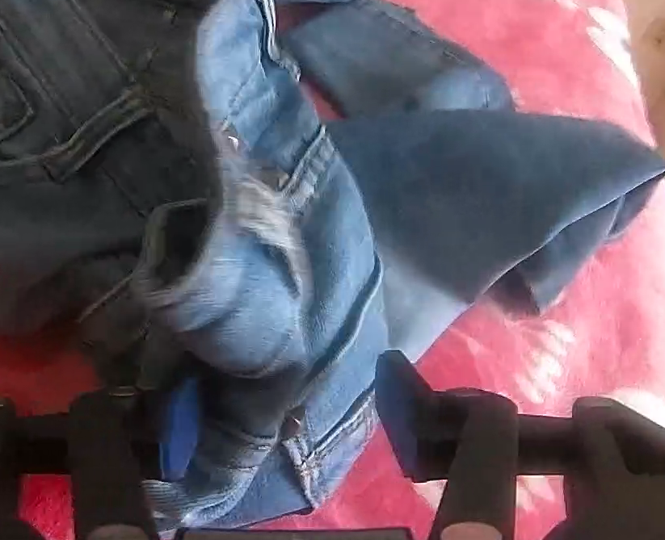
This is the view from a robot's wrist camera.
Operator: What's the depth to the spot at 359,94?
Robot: About 37.7 centimeters.
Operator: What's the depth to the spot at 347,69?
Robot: About 38.7 centimeters.
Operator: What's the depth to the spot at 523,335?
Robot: About 30.9 centimeters.
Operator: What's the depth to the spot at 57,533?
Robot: About 16.7 centimeters.
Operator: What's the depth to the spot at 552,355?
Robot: About 30.7 centimeters.
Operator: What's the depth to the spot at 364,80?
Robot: About 38.5 centimeters.
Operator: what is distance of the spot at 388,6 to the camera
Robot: About 44.5 centimeters.
